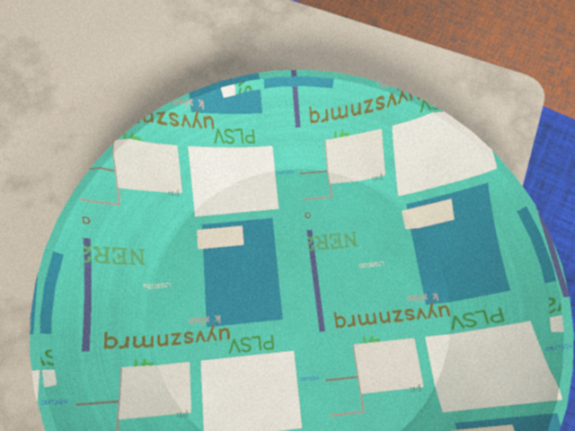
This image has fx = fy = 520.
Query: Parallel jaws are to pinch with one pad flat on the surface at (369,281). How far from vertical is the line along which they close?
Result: 0°.
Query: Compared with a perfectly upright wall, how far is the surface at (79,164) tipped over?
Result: 90°.
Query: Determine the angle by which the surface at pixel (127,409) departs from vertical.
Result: 60°.
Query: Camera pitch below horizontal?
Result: 68°.
